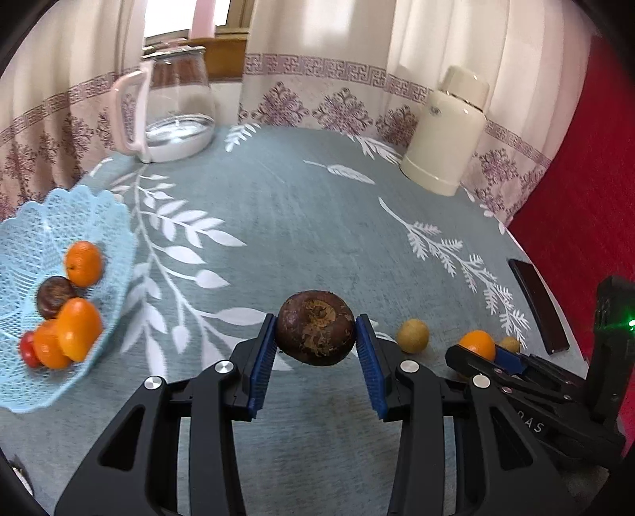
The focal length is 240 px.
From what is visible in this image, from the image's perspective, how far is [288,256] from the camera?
22.2cm

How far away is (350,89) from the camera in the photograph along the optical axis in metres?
0.468

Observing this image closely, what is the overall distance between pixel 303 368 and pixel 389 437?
0.077m

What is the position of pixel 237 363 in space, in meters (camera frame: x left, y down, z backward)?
(0.029, 0.039, -0.083)

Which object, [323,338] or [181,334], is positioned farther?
[181,334]

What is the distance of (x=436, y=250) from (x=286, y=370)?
0.222 meters

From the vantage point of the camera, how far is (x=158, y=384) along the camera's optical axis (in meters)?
0.064

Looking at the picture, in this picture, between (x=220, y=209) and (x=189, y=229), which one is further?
(x=220, y=209)

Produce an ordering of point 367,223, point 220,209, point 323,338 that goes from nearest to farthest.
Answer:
point 323,338 < point 220,209 < point 367,223

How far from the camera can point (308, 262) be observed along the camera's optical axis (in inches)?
8.73

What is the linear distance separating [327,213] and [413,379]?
0.746ft

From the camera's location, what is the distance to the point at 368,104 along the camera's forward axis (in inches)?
19.16

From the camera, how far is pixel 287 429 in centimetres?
12.1

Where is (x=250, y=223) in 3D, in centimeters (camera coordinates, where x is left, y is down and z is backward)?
(6.7, -3.8, -24.3)

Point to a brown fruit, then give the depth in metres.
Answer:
[316, 332], 0.106 metres

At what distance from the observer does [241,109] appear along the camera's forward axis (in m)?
0.449

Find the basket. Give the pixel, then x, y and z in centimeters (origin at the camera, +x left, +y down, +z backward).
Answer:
(115,222), at (17.1, -3.2, -15.6)

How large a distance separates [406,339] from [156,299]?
7.72 inches

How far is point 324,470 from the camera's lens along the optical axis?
0.342 ft
